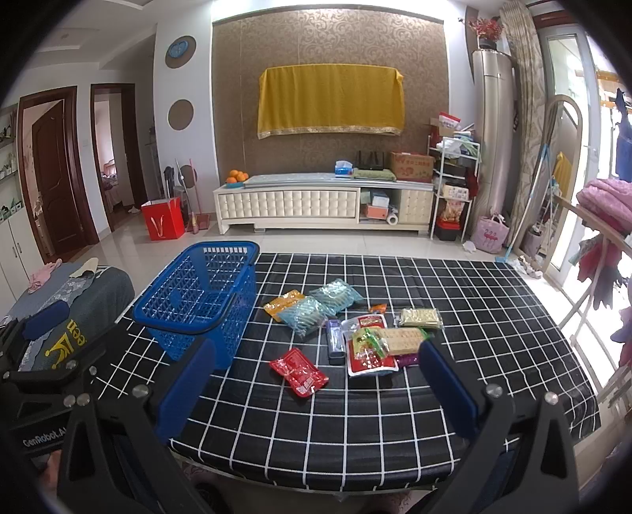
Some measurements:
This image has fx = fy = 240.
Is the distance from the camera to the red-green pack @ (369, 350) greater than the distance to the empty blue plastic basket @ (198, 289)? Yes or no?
No.

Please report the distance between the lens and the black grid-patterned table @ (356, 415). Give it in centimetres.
30.0cm.

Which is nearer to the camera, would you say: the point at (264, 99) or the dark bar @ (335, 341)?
The dark bar @ (335, 341).

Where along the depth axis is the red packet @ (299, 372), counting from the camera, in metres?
0.353m.

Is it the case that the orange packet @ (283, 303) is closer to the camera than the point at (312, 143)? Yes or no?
Yes.

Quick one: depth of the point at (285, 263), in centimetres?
65.7cm.

